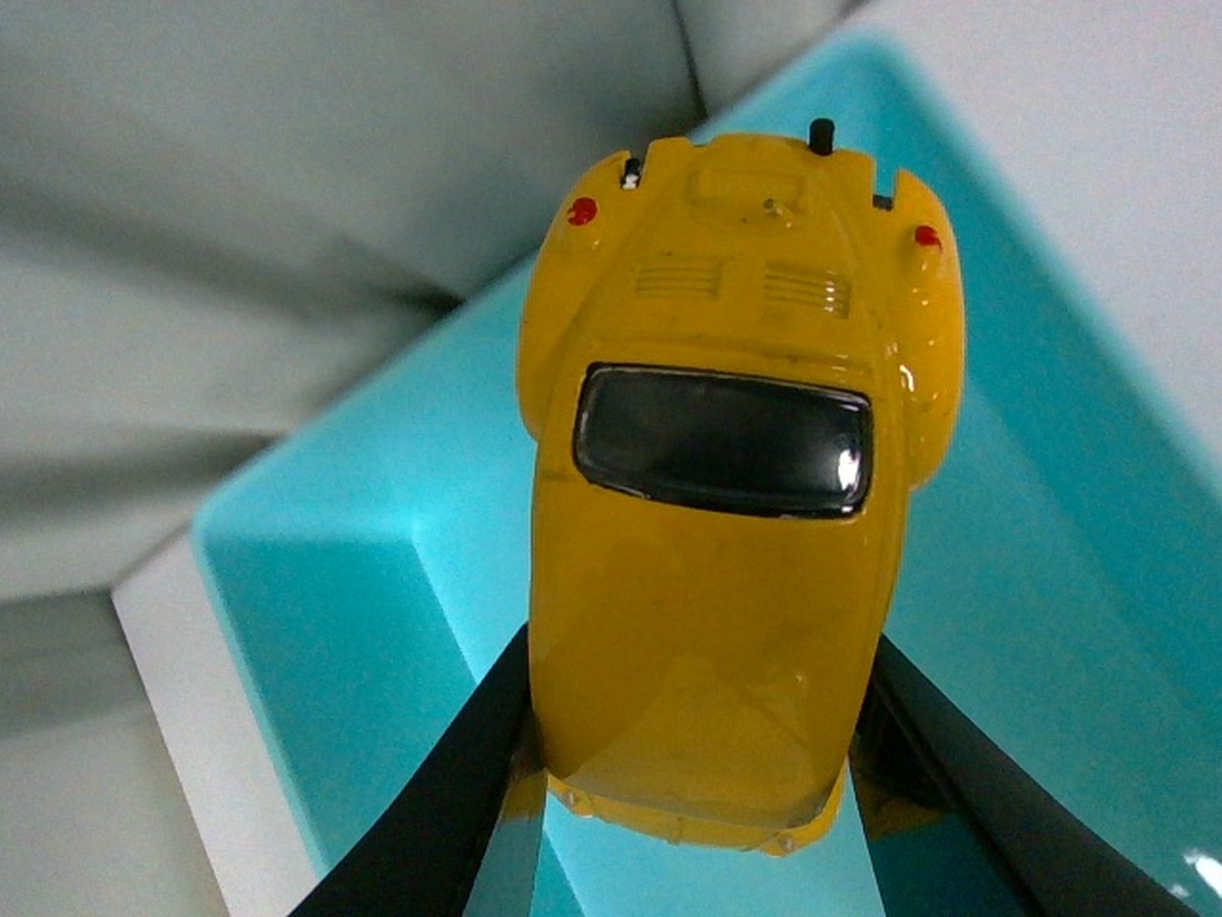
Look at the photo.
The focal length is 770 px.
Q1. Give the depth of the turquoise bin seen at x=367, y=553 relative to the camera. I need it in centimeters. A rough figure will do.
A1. 30 cm

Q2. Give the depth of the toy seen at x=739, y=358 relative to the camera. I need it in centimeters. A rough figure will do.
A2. 7 cm

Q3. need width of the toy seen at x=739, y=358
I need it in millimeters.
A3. 34 mm

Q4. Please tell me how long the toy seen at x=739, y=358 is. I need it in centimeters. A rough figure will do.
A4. 8 cm

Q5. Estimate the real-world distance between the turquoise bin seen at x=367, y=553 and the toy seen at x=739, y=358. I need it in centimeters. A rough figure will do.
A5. 26 cm

